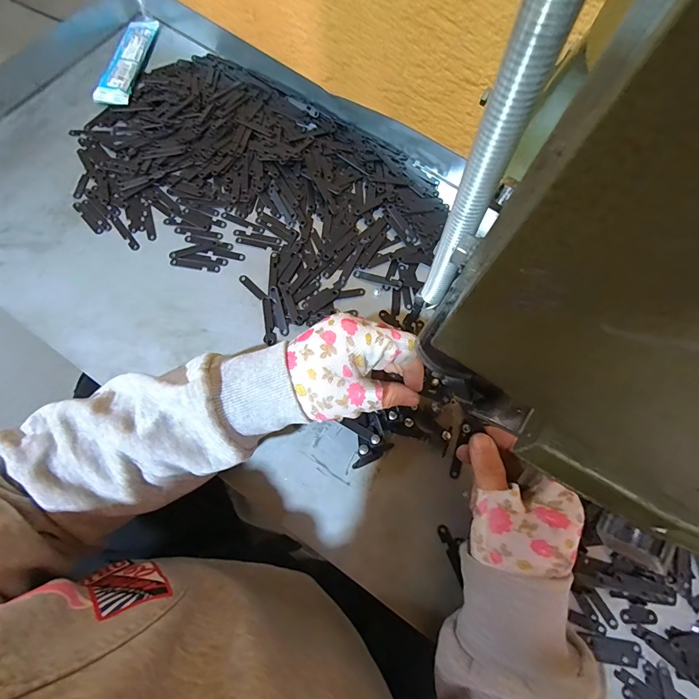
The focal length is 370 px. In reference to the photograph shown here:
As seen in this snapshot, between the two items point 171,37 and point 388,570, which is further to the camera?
point 171,37

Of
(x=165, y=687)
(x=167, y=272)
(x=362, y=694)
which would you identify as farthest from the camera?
(x=167, y=272)

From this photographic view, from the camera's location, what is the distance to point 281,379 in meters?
0.248

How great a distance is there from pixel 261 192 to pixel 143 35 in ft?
0.951

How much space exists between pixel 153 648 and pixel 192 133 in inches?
18.87

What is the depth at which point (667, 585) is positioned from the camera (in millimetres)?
302

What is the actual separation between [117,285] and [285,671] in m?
0.361

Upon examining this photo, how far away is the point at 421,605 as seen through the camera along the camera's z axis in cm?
30.0

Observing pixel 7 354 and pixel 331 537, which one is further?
pixel 7 354

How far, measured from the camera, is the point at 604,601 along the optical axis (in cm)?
30.3

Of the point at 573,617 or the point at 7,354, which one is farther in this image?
the point at 7,354

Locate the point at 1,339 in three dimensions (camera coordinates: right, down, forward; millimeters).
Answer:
(-1155, -33, 1221)

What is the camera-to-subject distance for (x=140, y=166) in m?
0.416

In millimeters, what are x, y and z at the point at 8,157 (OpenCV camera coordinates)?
(-389, -220, 420)

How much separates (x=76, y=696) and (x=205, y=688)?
7.1 centimetres

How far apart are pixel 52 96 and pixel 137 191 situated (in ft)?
0.621

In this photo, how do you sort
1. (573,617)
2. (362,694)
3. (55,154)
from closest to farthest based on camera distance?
1. (362,694)
2. (573,617)
3. (55,154)

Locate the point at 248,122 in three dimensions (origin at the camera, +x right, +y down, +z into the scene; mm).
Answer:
(-117, -264, 429)

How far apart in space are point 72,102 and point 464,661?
2.268ft

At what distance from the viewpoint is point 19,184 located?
0.412 meters

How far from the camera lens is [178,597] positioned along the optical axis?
0.236 m

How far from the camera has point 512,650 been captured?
213 mm

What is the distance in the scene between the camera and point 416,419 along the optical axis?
0.329 meters
